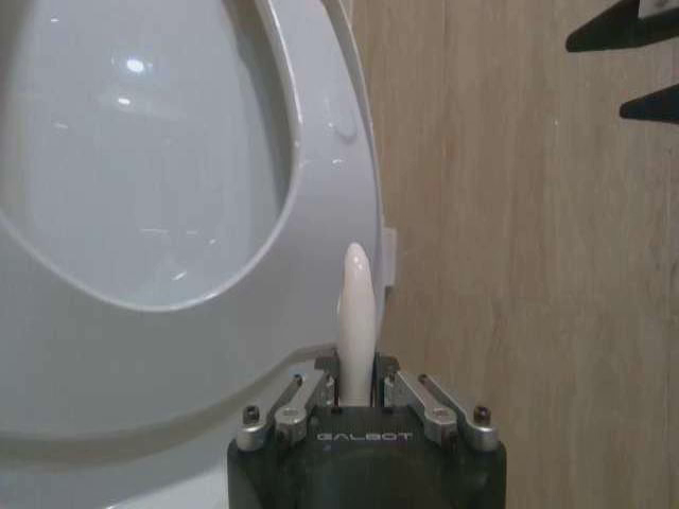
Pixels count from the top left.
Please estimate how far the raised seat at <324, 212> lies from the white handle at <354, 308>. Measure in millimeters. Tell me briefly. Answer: About 111 millimetres, straight-line.
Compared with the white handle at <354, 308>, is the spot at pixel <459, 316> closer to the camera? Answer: No
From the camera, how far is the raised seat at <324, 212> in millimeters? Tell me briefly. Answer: 282 millimetres, roughly.
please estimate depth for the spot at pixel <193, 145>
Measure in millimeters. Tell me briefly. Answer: Depth: 305 millimetres.
